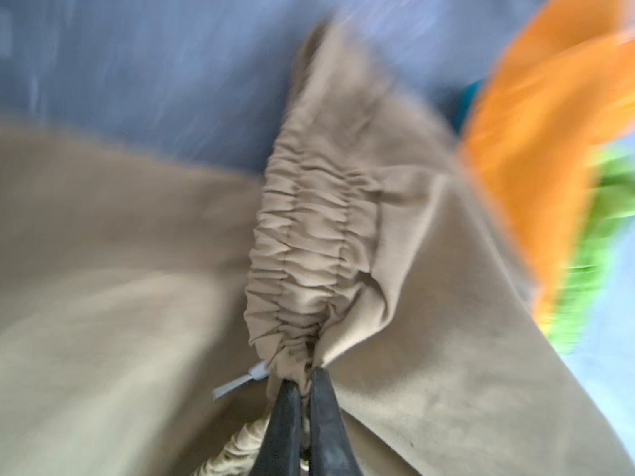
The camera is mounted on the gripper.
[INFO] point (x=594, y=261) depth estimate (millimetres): 267
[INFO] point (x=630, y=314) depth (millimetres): 475
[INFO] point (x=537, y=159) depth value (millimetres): 202
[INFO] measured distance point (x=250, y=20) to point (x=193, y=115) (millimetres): 46
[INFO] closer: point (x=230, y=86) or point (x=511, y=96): point (x=230, y=86)
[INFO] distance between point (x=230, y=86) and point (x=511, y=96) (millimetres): 193
